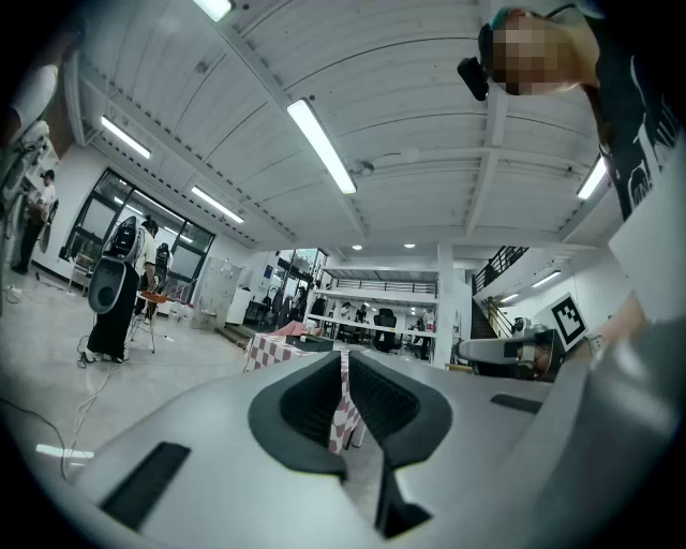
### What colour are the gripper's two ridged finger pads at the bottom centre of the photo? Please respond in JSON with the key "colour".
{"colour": "black"}

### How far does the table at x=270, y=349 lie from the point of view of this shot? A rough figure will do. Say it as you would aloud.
Ninety-eight centimetres.

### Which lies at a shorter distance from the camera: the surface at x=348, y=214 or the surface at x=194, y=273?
The surface at x=348, y=214.

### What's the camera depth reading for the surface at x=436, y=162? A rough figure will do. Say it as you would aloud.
One hundred fifty-seven centimetres.

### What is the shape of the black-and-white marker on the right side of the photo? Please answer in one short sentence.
The marker is square.

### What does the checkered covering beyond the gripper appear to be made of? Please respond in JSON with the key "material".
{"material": "fabric"}

